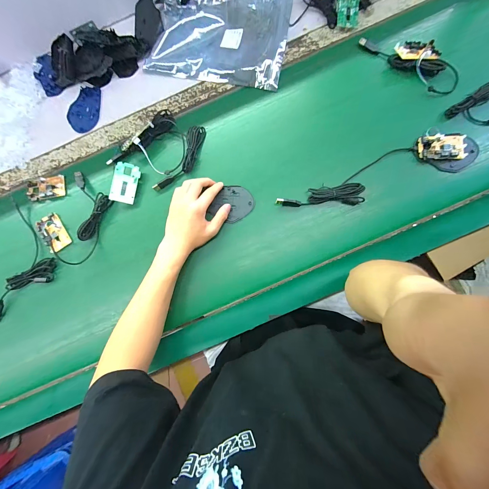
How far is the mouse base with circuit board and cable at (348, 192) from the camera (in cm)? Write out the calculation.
Endpoints: (280, 205), (475, 142)
True size: about 38.4 cm
Size in the image = sqrt((475 - 280)^2 + (205 - 142)^2) = 205 px
Focal length: about 230 px
Distance from the camera = focal length * true size / size in the image = 230 * 38.4 / 205 = 43.1 cm
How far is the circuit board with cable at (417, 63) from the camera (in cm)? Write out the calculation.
Endpoints: (361, 37), (449, 94)
True size: about 21.1 cm
Size in the image = sqrt((449 - 361)^2 + (94 - 37)^2) = 105 px
Distance from the camera = focal length * true size / size in the image = 230 * 21.1 / 105 = 46.2 cm
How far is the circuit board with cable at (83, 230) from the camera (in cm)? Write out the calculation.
Endpoints: (86, 181), (54, 258)
True size: about 16.8 cm
Size in the image = sqrt((86 - 54)^2 + (258 - 181)^2) = 83 px
Distance from the camera = focal length * true size / size in the image = 230 * 16.8 / 83 = 46.6 cm
